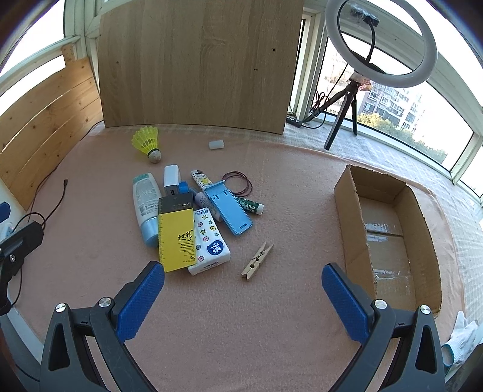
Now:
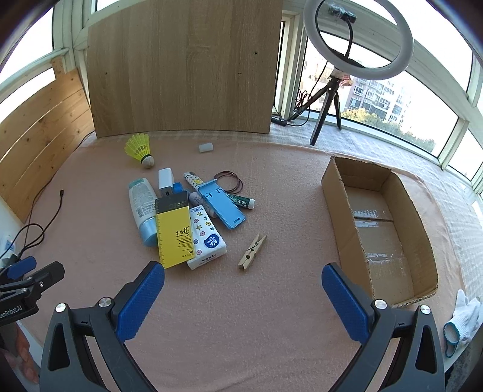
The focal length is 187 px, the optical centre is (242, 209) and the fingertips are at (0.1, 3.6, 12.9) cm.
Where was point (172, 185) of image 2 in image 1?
[178, 184]
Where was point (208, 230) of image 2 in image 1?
[212, 235]
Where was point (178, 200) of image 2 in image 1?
[182, 201]
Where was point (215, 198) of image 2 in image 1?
[222, 201]
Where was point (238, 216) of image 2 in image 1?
[245, 221]
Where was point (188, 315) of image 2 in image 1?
[185, 321]
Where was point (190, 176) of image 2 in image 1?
[198, 175]
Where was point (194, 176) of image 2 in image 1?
[202, 175]
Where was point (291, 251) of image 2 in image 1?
[298, 262]
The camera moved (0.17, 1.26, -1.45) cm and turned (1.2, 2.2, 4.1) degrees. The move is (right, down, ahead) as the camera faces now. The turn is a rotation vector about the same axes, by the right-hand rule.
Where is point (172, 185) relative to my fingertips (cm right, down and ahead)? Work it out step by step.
Same point in image 1: (178, 184)
Lens distortion: small
Without the rotation = (178, 184) rotated by (-1.2, -2.2, -4.1) degrees = (169, 193)
Parallax in y = 193 - 185 = 8 px, too small to triangulate
Estimated depth ≈ 28.2 cm
Right of the camera ≈ -11.1 cm
Down from the camera ≈ -3.8 cm
From the fingertips = (right, down, depth) - fingertips = (-11.1, -3.8, 28.2) - (0.1, 3.6, 12.9) = (-11.2, -7.4, 15.3) cm
If I closed now, would that point be between the fingertips? no
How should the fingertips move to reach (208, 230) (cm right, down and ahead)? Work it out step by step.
Same point in image 1: (212, 235)
Lens distortion: small
Without the rotation = (212, 235) rotated by (-1.2, -2.2, -4.1) degrees = (207, 242)
Parallax in y = 242 - 230 = 12 px
Pixels from centre = 242 - 209 = 33 px
Depth = (focal length · move down - pixels from centre · move ahead) / parallax = (187 · 1.26 - 33 · (-1.45)) / 12 = (235.62 - (-47.85)) / 12 = 283.47 / 12 = 23.6 cm
Right of the camera = (x - centre x) · depth / focal length = (208 - 242) · 23.6 / 187 = -4.3 cm
Down from the camera = (y - centre y) · depth / focal length = (230 - 209) · 23.6 / 187 = 2.7 cm
From the fingertips = (right, down, depth) - fingertips = (-4.3, 2.7, 23.6) - (0.1, 3.6, 12.9) = (-4.4, -0.9, 10.7) cm
If I closed now, would that point be between the fingertips? no
